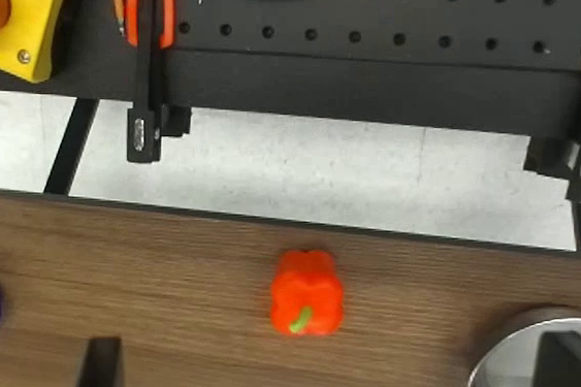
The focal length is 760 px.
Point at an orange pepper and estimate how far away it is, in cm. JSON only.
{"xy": [308, 287], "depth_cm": 46.8}
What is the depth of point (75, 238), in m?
0.548
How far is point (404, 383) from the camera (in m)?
0.547
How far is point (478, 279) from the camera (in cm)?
50.7
